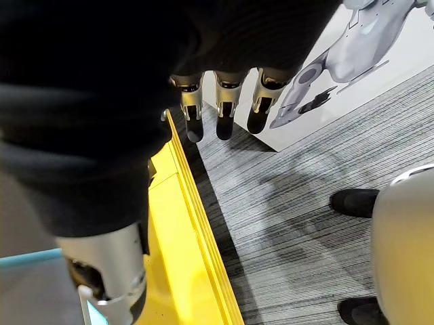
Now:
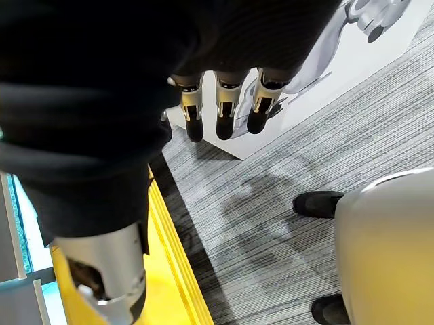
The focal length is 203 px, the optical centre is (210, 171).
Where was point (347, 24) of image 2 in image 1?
[414, 8]
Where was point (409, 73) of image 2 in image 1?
out of view
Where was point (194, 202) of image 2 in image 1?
[224, 191]
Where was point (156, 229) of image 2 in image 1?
[189, 213]
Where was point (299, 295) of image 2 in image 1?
[327, 293]
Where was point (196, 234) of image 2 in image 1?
[224, 223]
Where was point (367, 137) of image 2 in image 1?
[421, 133]
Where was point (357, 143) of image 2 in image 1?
[409, 139]
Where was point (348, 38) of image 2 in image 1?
[413, 23]
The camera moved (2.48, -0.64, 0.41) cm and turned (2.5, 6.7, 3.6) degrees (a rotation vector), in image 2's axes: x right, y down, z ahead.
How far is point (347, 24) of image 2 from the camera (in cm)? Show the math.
Match in image 1: (414, 8)
Lens distortion: too large to triangulate
Depth by eye: about 26.9 cm
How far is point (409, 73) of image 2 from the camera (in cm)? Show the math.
Match in image 1: out of view, so can't triangulate
Depth by eye: about 44.6 cm
